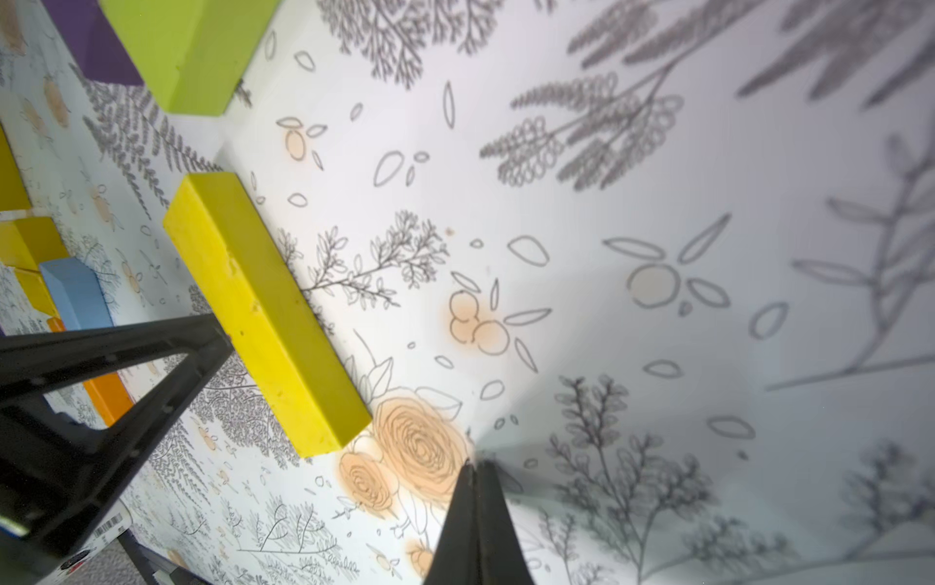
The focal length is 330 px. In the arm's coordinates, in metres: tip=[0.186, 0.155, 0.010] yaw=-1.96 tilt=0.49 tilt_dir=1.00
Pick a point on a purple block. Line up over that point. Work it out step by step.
Purple block: at (85, 31)
Where the gripper would land: (482, 467)
Gap right in the image ≈ -0.122 m
Gap up in the image ≈ 0.113 m
Image right, in the arm's axes = (cos(yaw), sin(yaw)) = (cos(-1.96), sin(-1.96)) = (-0.379, -0.925)
Image up, in the arm's axes = (-sin(yaw), cos(yaw)) = (0.925, -0.379)
Move = gap right * image right + gap up * image up = -0.122 * (-0.379, -0.925) + 0.113 * (0.925, -0.379) = (0.151, 0.070) m
Goal = tip + move = (0.186, 0.155) + (0.151, 0.070) = (0.337, 0.225) m
Distance to move = sqrt(0.151^2 + 0.070^2) = 0.166 m
Lined up before the move (within 0.02 m)? 0.166 >= 0.02, so no
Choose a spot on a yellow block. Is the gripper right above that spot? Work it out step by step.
Yellow block: at (215, 228)
Where the gripper would land: (482, 467)
Gap right in the image ≈ -0.083 m
Gap up in the image ≈ 0.063 m
Image right, in the arm's axes = (cos(yaw), sin(yaw)) = (cos(-1.96), sin(-1.96)) = (-0.379, -0.925)
Image up, in the arm's axes = (-sin(yaw), cos(yaw)) = (0.925, -0.379)
Move = gap right * image right + gap up * image up = -0.083 * (-0.379, -0.925) + 0.063 * (0.925, -0.379) = (0.090, 0.053) m
Goal = tip + move = (0.186, 0.155) + (0.090, 0.053) = (0.276, 0.208) m
Distance to move = sqrt(0.090^2 + 0.053^2) = 0.104 m
Lined up (within 0.02 m)? 0.104 >= 0.02, so no
